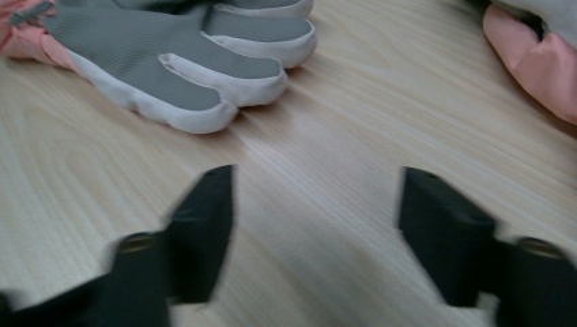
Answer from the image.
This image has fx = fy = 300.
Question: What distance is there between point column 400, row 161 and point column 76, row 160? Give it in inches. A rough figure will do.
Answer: ~7 inches

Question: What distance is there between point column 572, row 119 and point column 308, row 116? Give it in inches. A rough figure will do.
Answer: ~5 inches

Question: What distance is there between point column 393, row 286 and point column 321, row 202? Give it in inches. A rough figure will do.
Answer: ~2 inches

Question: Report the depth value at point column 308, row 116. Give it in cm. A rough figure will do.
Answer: The depth is 17 centimetres.

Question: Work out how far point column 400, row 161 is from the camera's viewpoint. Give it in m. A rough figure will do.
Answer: 0.15 metres from the camera.

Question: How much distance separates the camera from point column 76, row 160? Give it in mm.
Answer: Around 158 millimetres.

